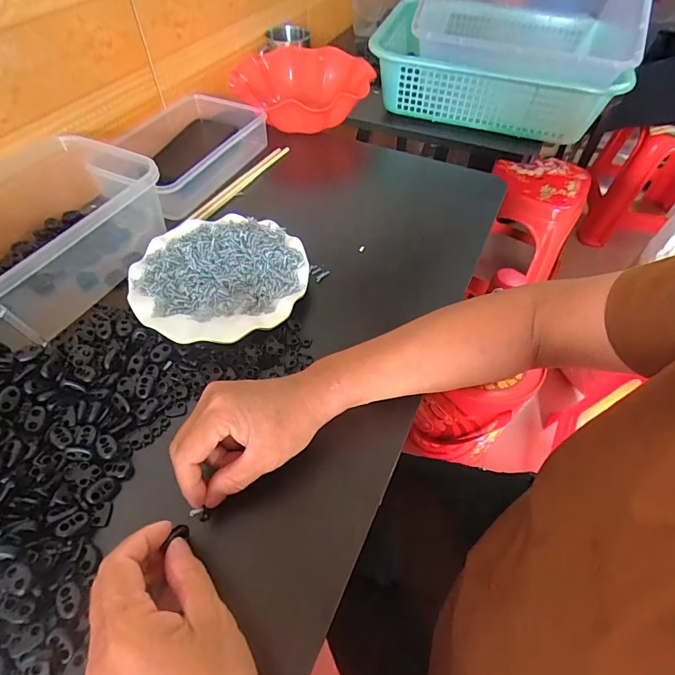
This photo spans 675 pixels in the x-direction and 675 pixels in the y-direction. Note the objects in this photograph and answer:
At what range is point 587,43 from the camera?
27.87 inches

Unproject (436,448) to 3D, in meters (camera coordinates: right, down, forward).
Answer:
(0.254, 0.285, 1.059)

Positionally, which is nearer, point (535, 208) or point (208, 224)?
point (208, 224)

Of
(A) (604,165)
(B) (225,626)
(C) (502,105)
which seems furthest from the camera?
(A) (604,165)

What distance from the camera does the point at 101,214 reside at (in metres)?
0.42

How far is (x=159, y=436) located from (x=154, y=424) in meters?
0.01

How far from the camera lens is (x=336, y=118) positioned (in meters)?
0.66

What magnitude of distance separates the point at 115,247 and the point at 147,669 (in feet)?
1.47

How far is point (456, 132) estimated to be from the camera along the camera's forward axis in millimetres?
673

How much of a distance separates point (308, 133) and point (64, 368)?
510 millimetres

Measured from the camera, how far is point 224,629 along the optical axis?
225 millimetres

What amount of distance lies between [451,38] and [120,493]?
656 mm

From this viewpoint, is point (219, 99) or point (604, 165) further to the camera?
point (604, 165)

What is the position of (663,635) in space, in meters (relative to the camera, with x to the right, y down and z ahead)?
(0.147, 0.134, 0.186)

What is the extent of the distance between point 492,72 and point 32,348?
2.139 feet

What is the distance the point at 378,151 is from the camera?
654 mm

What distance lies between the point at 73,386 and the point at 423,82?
0.63m

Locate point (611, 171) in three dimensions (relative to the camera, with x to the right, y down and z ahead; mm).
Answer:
(1175, -711, 1765)

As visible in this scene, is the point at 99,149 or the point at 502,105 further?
the point at 502,105

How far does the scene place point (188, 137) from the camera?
0.71 m

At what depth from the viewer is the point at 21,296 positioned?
44.2 cm

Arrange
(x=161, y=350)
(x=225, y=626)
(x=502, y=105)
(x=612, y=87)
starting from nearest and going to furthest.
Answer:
(x=225, y=626) < (x=161, y=350) < (x=612, y=87) < (x=502, y=105)

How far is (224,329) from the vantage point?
1.331ft
